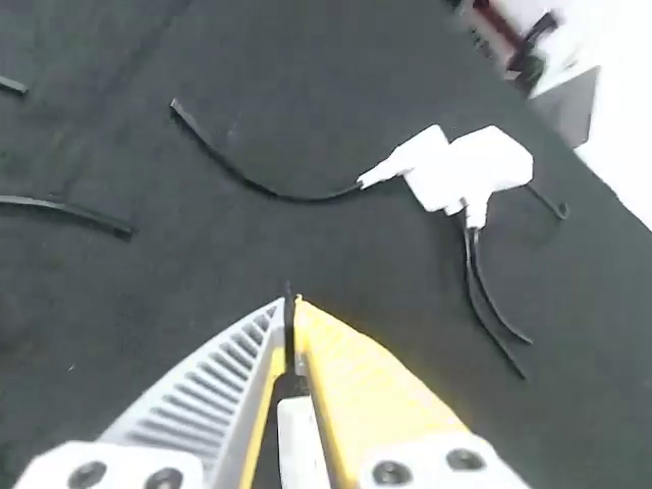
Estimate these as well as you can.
Prompt: What is the depth value of the surface at (x=185, y=463), in mm?
Response: 72 mm

Prompt: Checking: how far is the surface at (x=213, y=43) from the surface at (x=550, y=84), in mm?
Response: 1100 mm

Prompt: How far away does the surface at (x=199, y=270) sit from the point where this was shot, in mm?
Response: 225 mm

